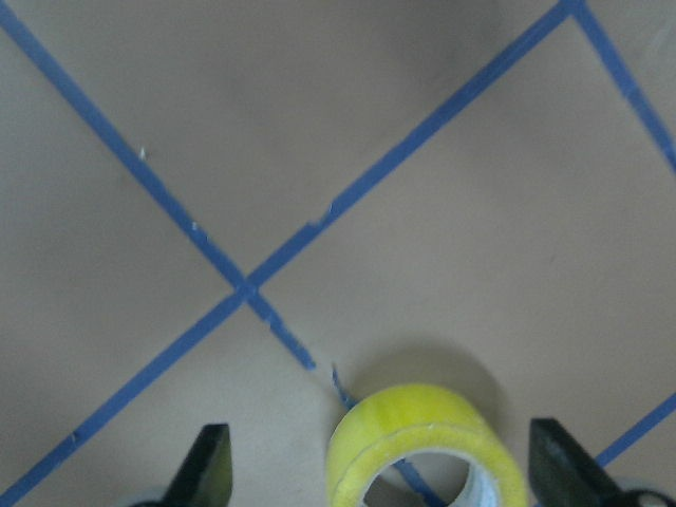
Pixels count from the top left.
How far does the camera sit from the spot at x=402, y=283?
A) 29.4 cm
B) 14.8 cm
A
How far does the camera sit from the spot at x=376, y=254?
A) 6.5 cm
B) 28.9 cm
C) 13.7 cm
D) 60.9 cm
B
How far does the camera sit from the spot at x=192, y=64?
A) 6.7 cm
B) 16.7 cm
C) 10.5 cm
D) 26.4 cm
D
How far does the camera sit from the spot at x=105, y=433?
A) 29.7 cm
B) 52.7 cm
A
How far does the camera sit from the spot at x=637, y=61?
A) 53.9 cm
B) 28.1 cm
B
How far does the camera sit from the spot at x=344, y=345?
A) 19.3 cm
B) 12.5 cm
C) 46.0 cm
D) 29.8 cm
D
